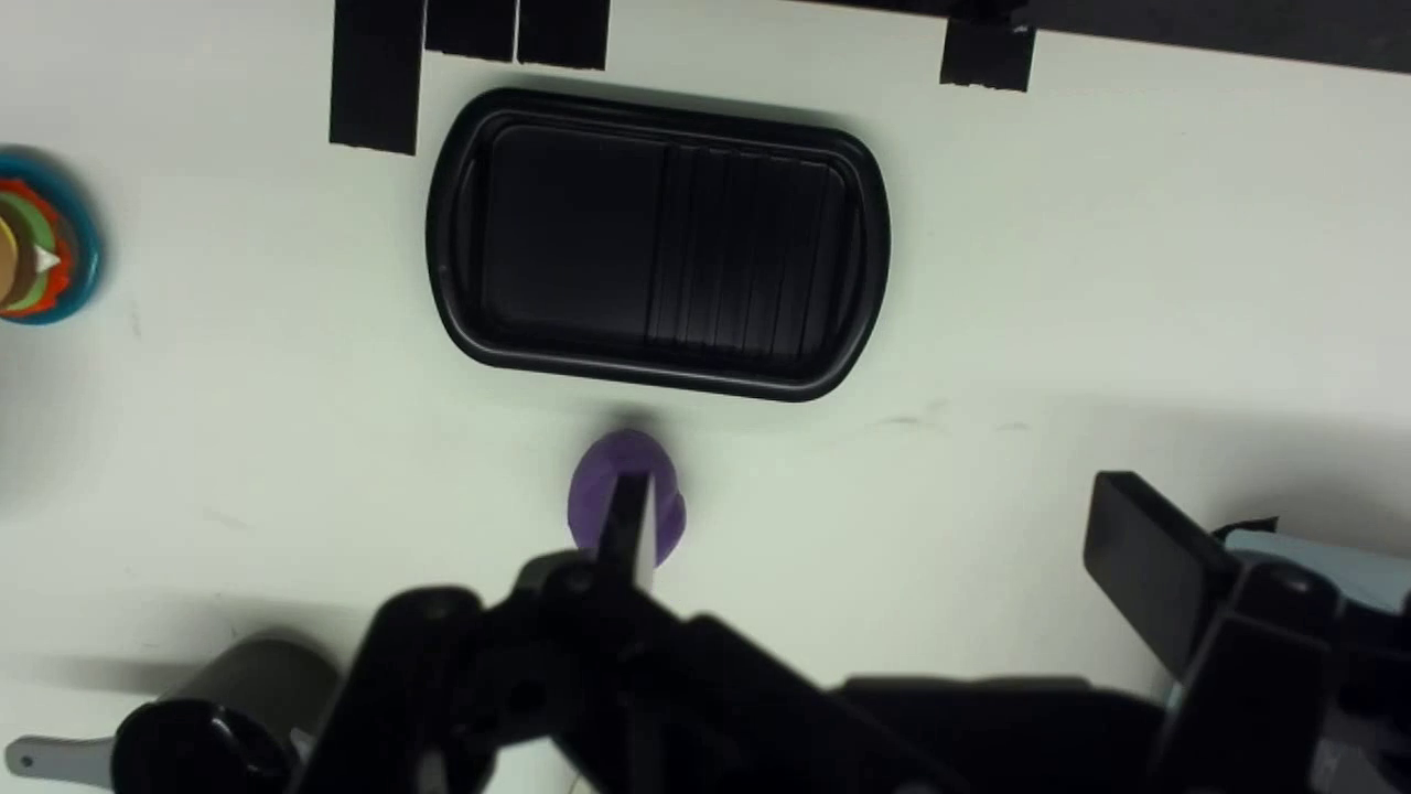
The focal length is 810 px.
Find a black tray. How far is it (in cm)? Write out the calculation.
Location: (551, 243)
Edges: (427, 217), (886, 276)
Apparent size = √((886 - 427)² + (276 - 217)²) = 463 px
Actual size ≈ 26.5 cm
Distance = focal length · actual size / apparent size = 810 · 26.5 / 463 = 46.4 cm
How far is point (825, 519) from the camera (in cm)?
51.9
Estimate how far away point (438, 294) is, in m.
0.476
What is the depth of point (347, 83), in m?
0.468
